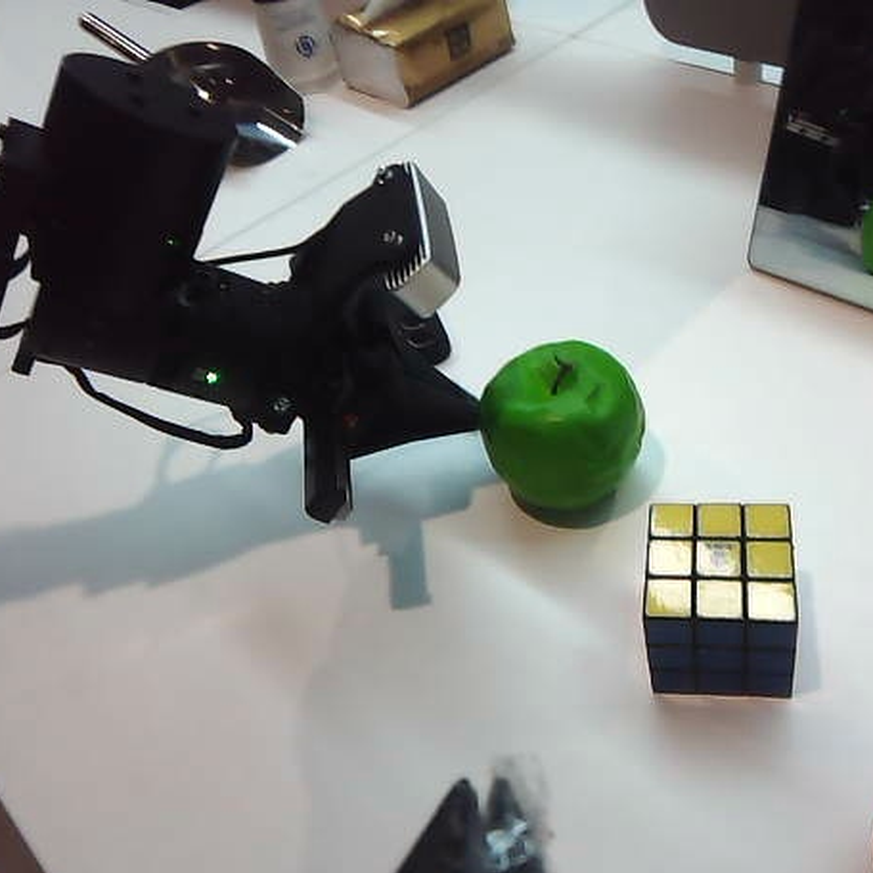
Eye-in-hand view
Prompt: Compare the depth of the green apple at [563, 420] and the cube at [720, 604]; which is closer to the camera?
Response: The cube.

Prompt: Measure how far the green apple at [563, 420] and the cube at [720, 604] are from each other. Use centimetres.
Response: Approximately 11.4 centimetres.

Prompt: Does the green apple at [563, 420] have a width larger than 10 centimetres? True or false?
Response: False.

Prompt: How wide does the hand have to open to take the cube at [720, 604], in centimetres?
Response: Approximately 5.6 centimetres.

